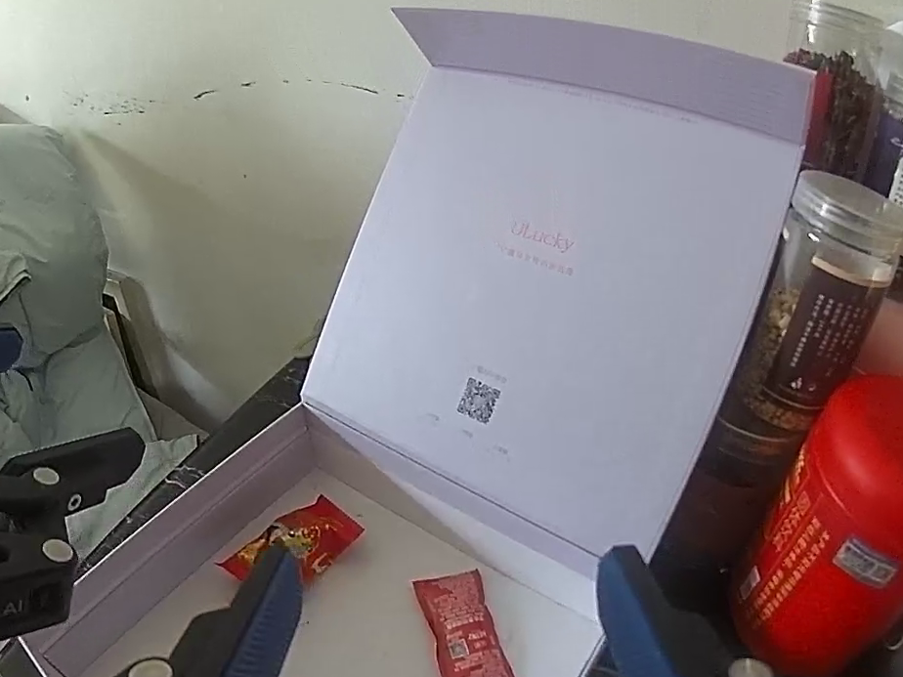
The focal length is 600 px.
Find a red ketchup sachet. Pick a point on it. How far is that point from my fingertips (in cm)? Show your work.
Where the fingertips would meet: pixel (453, 564), depth ≈ 12.9 cm
Red ketchup sachet: pixel (472, 663), depth ≈ 28.9 cm
Ahead = object depth − fingertip depth = 28.9 − 12.9 = 16.0 cm
Right of the fingertips ≈ 1.1 cm
Down from the fingertips ≈ 10.0 cm
Total distance = √(ahead² + right² + down²) = √(16.0² + 1.1² + 10.0²) = 18.9 cm
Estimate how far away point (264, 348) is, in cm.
72.4
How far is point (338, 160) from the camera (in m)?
0.51
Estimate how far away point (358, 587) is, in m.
0.33
